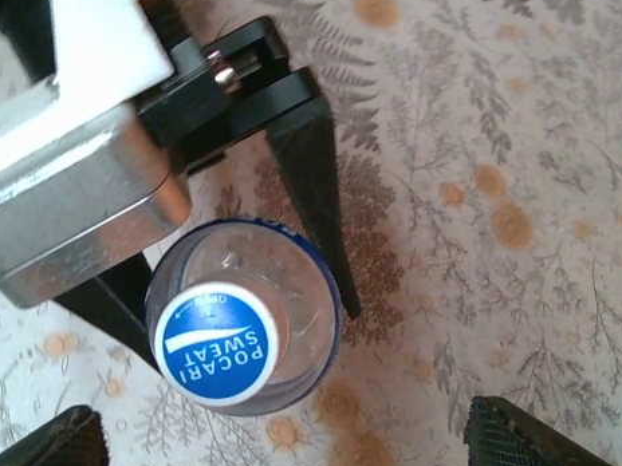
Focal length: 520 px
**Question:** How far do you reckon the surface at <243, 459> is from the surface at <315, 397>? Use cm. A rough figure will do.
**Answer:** 6 centimetres

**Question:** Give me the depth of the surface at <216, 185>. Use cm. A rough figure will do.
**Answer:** 36 centimetres

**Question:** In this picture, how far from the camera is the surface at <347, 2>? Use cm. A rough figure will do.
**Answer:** 45 centimetres

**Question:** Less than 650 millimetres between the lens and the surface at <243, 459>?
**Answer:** Yes

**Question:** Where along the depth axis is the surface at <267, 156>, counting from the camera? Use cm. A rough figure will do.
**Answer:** 38 centimetres

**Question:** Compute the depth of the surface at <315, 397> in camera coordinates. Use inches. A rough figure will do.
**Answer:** 13 inches

